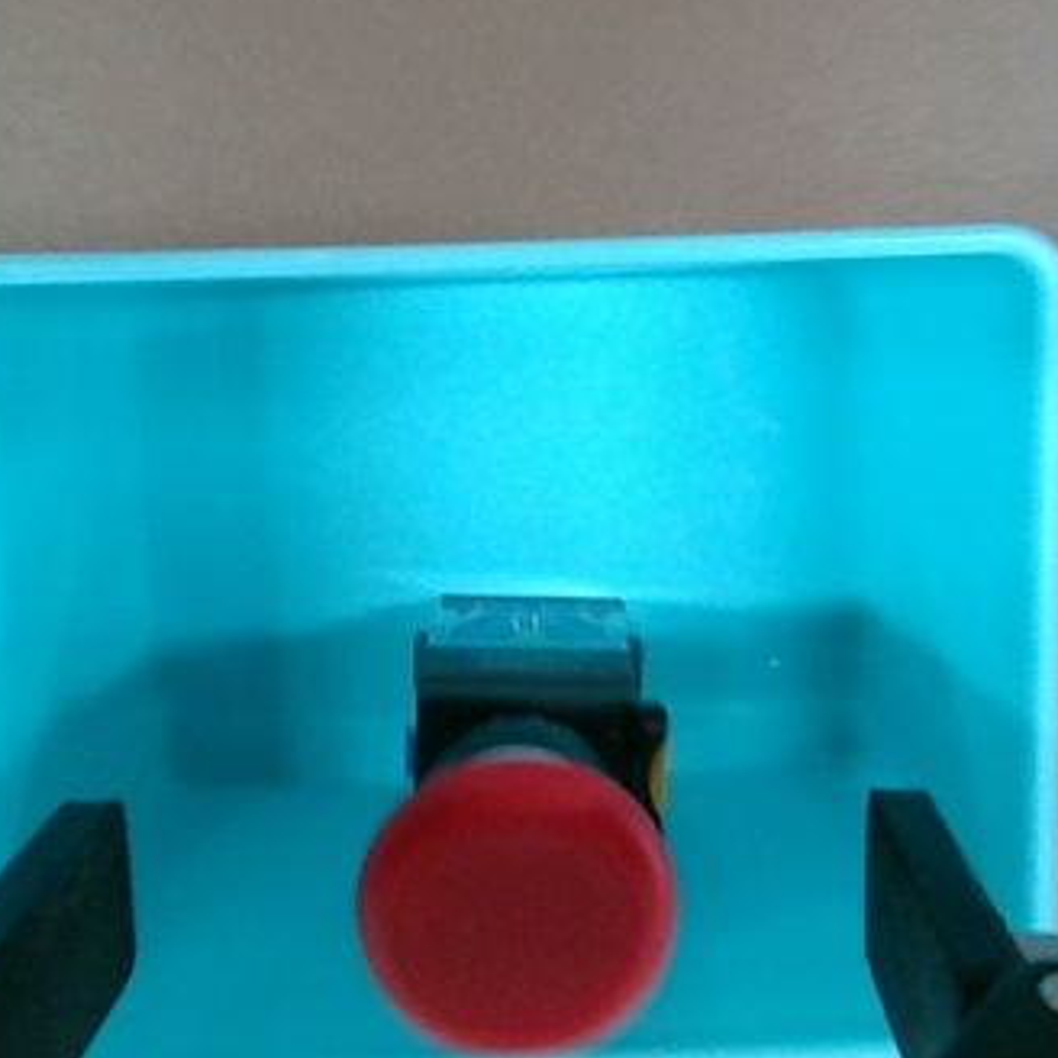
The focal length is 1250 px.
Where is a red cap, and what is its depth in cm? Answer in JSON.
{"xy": [520, 878], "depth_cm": 14.5}
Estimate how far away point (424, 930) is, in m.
0.15
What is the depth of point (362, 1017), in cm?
17.1
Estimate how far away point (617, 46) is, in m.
0.21
